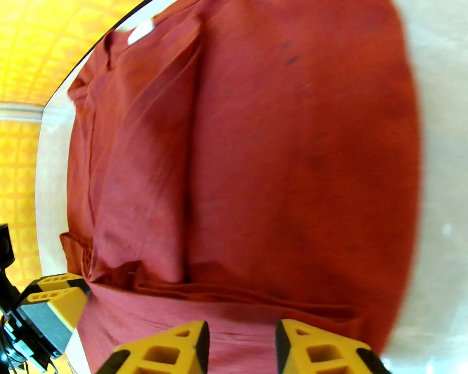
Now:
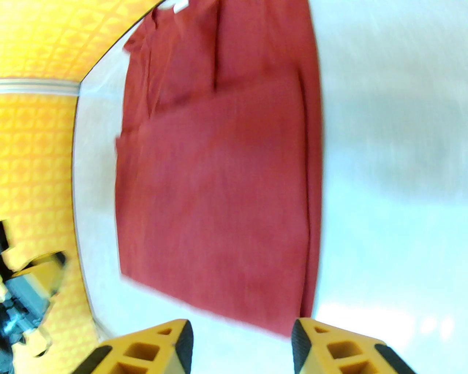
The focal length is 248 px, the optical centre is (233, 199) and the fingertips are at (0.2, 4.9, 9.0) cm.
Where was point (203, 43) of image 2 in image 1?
[162, 138]
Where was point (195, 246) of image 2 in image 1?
out of view
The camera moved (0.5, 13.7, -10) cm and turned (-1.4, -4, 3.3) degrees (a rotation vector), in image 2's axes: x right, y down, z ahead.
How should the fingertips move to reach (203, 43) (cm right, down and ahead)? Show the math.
Same point in image 1: (162, 138)
Lens distortion: too large to triangulate
Depth ≈ 21.0 cm
Right of the camera ≈ -3.1 cm
Down from the camera ≈ -15.9 cm
From the fingertips = (right, down, depth) - fingertips = (-3.1, -15.9, 21.0) - (0.2, 4.9, 9.0) = (-3.3, -20.8, 12.0) cm
Would closing now pinch that exact spot? no
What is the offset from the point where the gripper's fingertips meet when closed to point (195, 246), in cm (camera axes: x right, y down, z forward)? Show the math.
Same point in image 1: out of view, so can't triangulate
Depth ≈ 24.5 cm
Right of the camera ≈ -3.8 cm
Down from the camera ≈ 4.8 cm
From the fingertips = (right, down, depth) - fingertips = (-3.8, 4.8, 24.5) - (0.2, 4.9, 9.0) = (-4.0, -0.1, 15.5) cm
Would closing now pinch that exact spot? no
